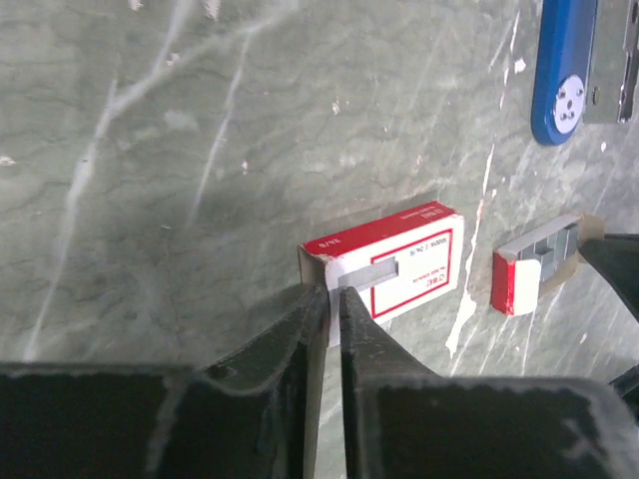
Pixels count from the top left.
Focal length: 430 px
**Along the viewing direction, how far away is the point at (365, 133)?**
15.9 centimetres

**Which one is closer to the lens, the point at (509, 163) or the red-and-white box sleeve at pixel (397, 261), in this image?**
The red-and-white box sleeve at pixel (397, 261)

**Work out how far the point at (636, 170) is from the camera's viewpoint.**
30.0 centimetres

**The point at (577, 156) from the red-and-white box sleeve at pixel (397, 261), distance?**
16.3 centimetres

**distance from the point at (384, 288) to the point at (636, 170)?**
26.0 centimetres

